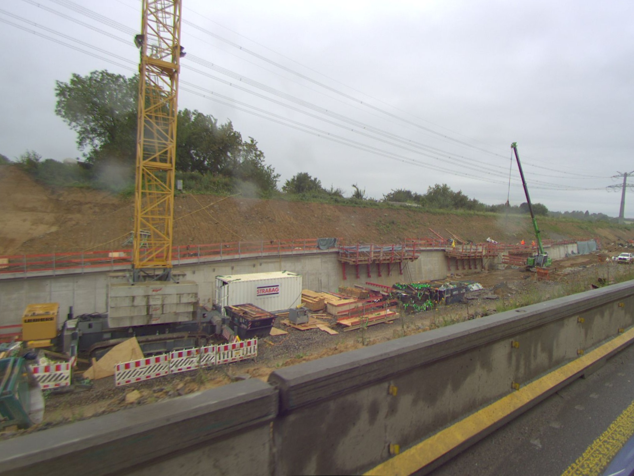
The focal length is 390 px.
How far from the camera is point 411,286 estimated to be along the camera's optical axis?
40260 millimetres

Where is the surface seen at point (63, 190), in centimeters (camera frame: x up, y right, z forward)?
(526, -2903, 4674)

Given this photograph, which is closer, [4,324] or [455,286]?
[4,324]

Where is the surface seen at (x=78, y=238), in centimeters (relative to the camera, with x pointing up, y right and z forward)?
(-1, -1936, 3305)

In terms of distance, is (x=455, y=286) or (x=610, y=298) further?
(x=455, y=286)

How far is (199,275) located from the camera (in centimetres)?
3382

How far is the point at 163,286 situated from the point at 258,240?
16.9 m

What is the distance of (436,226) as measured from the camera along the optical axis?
64.4m

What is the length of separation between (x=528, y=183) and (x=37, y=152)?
201ft

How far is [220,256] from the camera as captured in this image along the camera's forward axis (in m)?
34.5

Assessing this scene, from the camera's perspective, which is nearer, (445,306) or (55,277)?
(55,277)

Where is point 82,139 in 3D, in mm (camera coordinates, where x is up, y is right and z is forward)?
(11097, -27430, 47398)

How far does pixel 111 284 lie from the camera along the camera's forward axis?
19.1 meters

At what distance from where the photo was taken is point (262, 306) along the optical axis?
94.7 feet

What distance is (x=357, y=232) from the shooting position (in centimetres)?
5072

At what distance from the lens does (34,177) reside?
1866 inches

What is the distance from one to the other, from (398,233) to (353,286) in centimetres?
1543

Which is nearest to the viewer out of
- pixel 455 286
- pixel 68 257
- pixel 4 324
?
pixel 4 324

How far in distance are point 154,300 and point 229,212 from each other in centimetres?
2503

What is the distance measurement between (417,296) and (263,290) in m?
14.5

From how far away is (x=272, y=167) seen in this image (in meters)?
65.3

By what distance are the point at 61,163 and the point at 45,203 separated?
18.3 meters

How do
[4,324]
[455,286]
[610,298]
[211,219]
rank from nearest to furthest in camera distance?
1. [610,298]
2. [4,324]
3. [455,286]
4. [211,219]
